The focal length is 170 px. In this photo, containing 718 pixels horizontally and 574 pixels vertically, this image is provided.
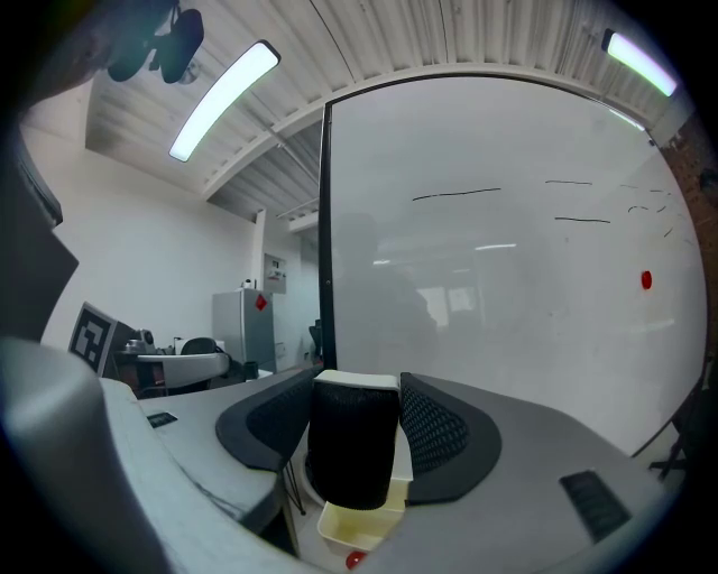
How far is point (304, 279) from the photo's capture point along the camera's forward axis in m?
3.61

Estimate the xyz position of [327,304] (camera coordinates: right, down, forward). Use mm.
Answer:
(-40, 25, 225)

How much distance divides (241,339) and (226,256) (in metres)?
1.39

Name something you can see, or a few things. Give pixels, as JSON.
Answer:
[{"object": "box", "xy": [356, 524]}, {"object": "eraser", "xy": [353, 443]}]

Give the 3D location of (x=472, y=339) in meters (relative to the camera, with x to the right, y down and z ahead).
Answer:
(0.130, 0.060, 0.165)

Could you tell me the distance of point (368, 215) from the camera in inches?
8.90

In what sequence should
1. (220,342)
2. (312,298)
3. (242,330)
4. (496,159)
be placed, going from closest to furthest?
(496,159) → (220,342) → (242,330) → (312,298)

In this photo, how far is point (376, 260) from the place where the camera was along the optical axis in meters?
0.21

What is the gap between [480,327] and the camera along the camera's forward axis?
0.538 ft

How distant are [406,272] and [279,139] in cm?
191.0

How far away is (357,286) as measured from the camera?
0.22m

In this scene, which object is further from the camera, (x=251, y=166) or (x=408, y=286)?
(x=251, y=166)

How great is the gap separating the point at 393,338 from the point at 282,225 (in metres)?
3.47

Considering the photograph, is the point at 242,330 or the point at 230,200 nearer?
the point at 242,330

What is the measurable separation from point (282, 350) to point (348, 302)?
3.08 metres

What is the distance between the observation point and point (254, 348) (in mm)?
1802

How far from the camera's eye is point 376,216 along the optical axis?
0.729 feet

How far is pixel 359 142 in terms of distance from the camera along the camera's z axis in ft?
0.83
